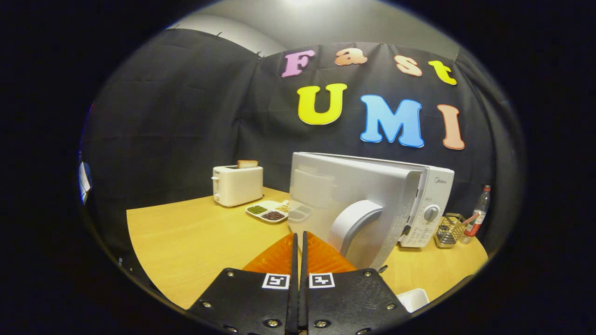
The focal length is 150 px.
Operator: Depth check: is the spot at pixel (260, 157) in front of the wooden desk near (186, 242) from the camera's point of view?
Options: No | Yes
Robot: No
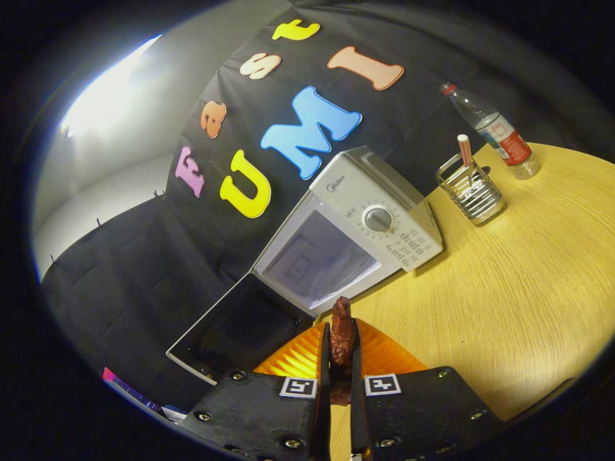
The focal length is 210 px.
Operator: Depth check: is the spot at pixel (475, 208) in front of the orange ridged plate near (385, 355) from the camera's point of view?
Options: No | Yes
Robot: No
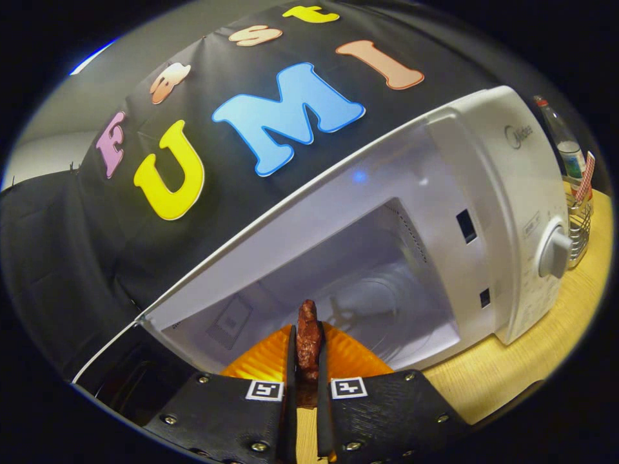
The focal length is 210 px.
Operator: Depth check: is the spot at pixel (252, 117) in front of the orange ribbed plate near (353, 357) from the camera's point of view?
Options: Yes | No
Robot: No
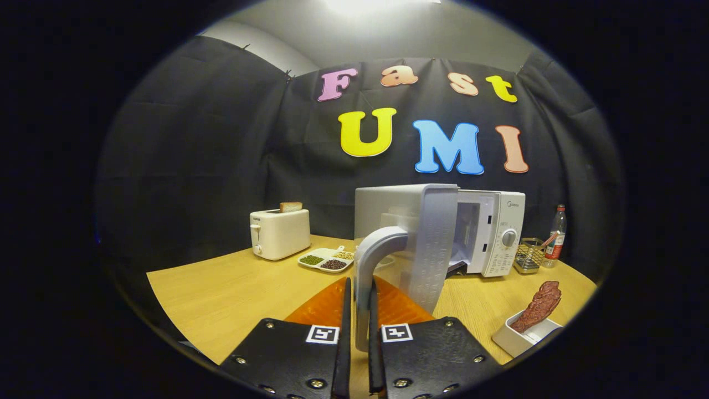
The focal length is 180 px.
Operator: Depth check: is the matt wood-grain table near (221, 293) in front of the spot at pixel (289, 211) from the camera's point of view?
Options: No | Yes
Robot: Yes
